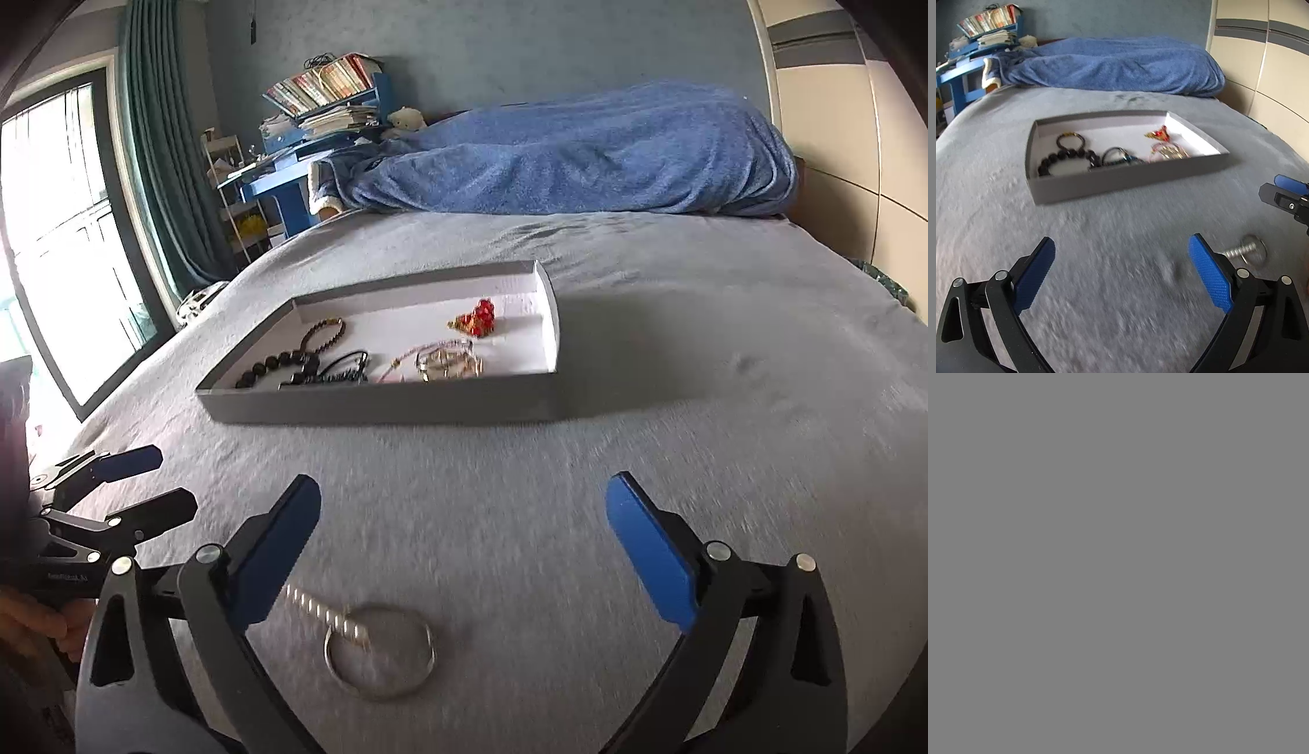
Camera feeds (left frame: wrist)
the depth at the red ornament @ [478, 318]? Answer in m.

0.298 m

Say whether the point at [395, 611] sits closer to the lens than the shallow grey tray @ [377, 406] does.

yes

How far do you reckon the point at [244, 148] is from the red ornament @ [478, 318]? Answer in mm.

2358 mm

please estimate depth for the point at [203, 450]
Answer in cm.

24.1 cm

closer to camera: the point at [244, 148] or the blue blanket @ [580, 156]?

the blue blanket @ [580, 156]

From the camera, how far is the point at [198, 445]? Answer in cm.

24.7 cm

